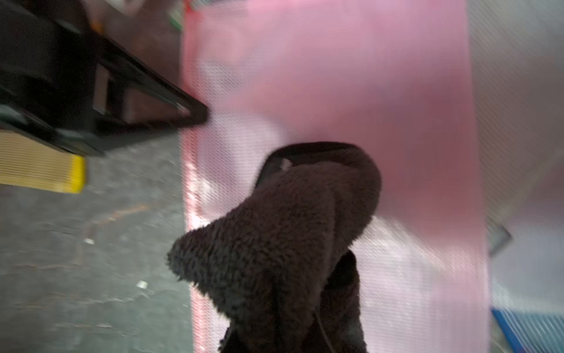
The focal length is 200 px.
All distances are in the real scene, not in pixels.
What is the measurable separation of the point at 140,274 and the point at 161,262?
1.13 inches

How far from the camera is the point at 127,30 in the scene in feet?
0.73

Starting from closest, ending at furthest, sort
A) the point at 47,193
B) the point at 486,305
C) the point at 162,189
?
the point at 486,305 → the point at 162,189 → the point at 47,193

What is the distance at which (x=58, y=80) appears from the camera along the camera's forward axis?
0.11m

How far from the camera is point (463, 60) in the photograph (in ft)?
0.52

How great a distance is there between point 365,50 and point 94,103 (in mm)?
199

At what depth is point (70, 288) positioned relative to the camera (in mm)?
228

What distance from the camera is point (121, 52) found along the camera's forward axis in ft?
0.44

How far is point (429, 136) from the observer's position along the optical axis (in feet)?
0.52

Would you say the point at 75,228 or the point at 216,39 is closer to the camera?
the point at 216,39

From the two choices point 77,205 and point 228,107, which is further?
point 77,205

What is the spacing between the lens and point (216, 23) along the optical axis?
0.20 m

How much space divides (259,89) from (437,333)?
0.788ft

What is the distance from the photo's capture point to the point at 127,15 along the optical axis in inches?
8.77

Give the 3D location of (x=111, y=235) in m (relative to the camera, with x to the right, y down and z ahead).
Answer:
(-0.187, 0.063, 0.221)

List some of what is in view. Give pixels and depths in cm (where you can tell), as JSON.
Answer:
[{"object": "dark fleecy cloth", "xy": [290, 229]}, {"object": "pink bag", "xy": [366, 76], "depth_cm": 16.6}]

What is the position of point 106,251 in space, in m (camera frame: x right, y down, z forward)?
(-0.193, 0.080, 0.221)

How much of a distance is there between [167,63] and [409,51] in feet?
0.76
